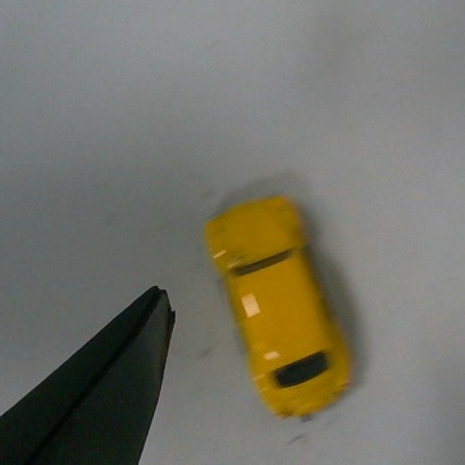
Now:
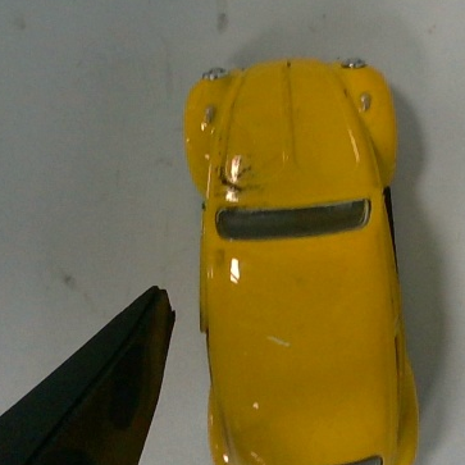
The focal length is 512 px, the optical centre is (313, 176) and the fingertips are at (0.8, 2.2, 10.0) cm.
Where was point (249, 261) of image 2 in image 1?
[248, 283]
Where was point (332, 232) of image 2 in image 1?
[280, 265]
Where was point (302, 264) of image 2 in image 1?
[271, 281]
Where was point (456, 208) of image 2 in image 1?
[342, 248]
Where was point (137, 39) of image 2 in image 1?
[168, 214]
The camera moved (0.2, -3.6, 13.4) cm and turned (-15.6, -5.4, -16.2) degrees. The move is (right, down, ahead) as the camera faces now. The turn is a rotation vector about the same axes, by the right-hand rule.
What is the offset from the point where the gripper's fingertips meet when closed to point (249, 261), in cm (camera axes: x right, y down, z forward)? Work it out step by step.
In image 1: (248, 283)
Lens distortion: small
Without the rotation = (248, 283) rotated by (15.6, 5.4, 16.2) degrees = (290, 128)
Parallax in y = 128 - 261 = -133 px
Pixels from centre = 128 - 176 = -48 px
Depth = (focal length * move down - pixels from centre * move ahead) / parallax = (512 * (-3.6) - (-48) * 13.4) / (-133) = (-1843.2 - (-643.2)) / (-133) = -1200 / (-133) = 9.0 cm
Right of the camera = (x - centre x) * depth / focal length = (249 - 313) * 9.0 / 512 = -1.1 cm
Down from the camera = (y - centre y) * depth / focal length = (261 - 176) * 9.0 / 512 = 1.5 cm
Offset = (right, down, depth) - fingertips = (-1.1, 1.5, 9.0) - (0.8, 2.2, 10.0) = (-1.9, -0.7, -1.0) cm
Would closing now pinch that exact spot? maybe
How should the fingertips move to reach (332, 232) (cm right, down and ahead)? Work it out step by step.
In image 1: (280, 265)
Lens distortion: small
Without the rotation = (280, 265) rotated by (15.6, 5.4, 16.2) degrees = (324, 120)
Parallax in y = 120 - 232 = -112 px
Pixels from centre = 120 - 176 = -56 px
Depth = (focal length * move down - pixels from centre * move ahead) / parallax = (512 * (-3.6) - (-56) * 13.4) / (-112) = (-1843.2 - (-750.4)) / (-112) = -1092.8 / (-112) = 9.8 cm
Right of the camera = (x - centre x) * depth / focal length = (332 - 313) * 9.8 / 512 = 0.4 cm
Down from the camera = (y - centre y) * depth / focal length = (232 - 176) * 9.8 / 512 = 1.1 cm
Offset = (right, down, depth) - fingertips = (0.4, 1.1, 9.8) - (0.8, 2.2, 10.0) = (-0.4, -1.1, -0.2) cm
Would closing now pinch that exact spot? maybe
